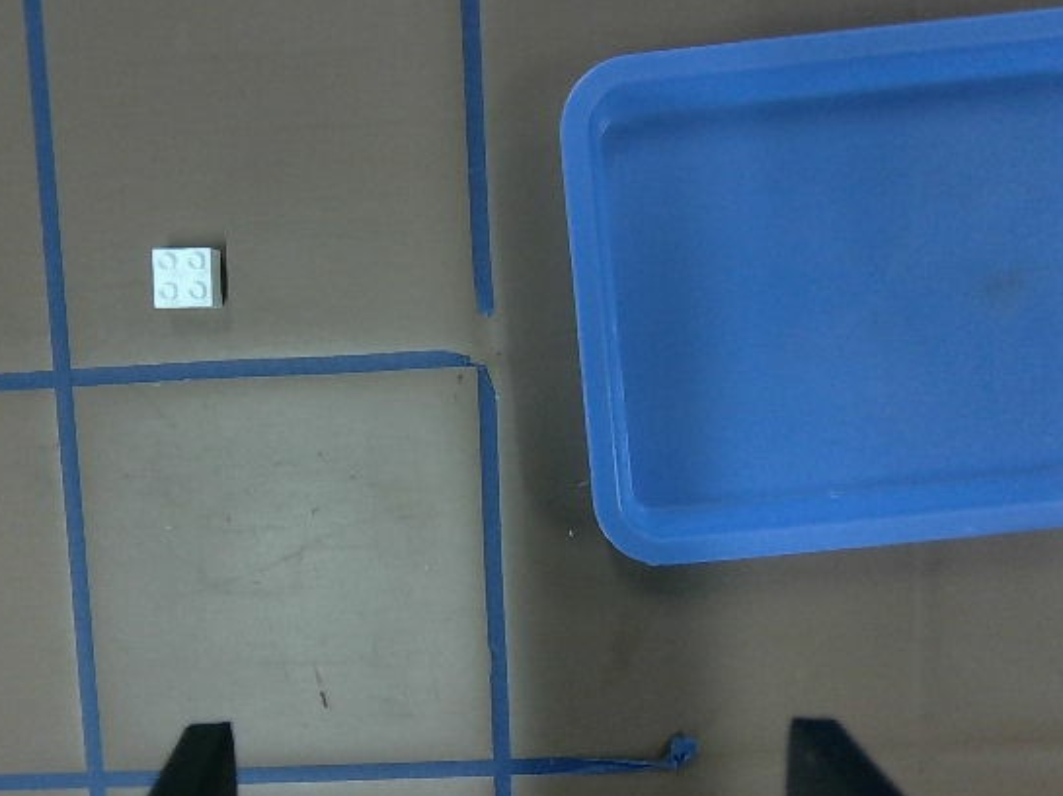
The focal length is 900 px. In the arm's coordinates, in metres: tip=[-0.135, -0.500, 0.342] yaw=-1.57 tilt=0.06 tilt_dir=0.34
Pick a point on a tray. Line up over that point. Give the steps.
Tray: pixel (820, 217)
Where the gripper would land: (486, 472)
Gap right in the image ≈ 0.185 m
Gap up in the image ≈ 0.136 m
Image right, in the arm's axes = (cos(yaw), sin(yaw)) = (cos(-1.57), sin(-1.57)) = (0.001, -1.000)
Image up, in the arm's axes = (-sin(yaw), cos(yaw)) = (1.000, 0.001)
Move = gap right × image right + gap up × image up = 0.185 × (0.001, -1.000) + 0.136 × (1.000, 0.001) = (0.136, -0.185) m
Target = tip + move = (-0.135, -0.500) + (0.136, -0.185) = (0.001, -0.685) m
Distance to move = √(0.136² + (-0.185)²) = 0.230 m
Lined up before the move (within 0.02 m)? 0.230 ≥ 0.02, so no
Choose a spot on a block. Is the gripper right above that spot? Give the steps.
Block: pixel (188, 276)
Where the gripper would land: (486, 472)
Gap right in the image ≈ -0.161 m
Gap up in the image ≈ 0.113 m
Image right, in the arm's axes = (cos(yaw), sin(yaw)) = (cos(-1.57), sin(-1.57)) = (0.001, -1.000)
Image up, in the arm's axes = (-sin(yaw), cos(yaw)) = (1.000, 0.001)
Move = gap right × image right + gap up × image up = -0.161 × (0.001, -1.000) + 0.113 × (1.000, 0.001) = (0.113, 0.161) m
Target = tip + move = (-0.135, -0.500) + (0.113, 0.161) = (-0.022, -0.339) m
Distance to move = √(0.113² + 0.161²) = 0.197 m
Lined up (within 0.02 m)? 0.197 ≥ 0.02, so no
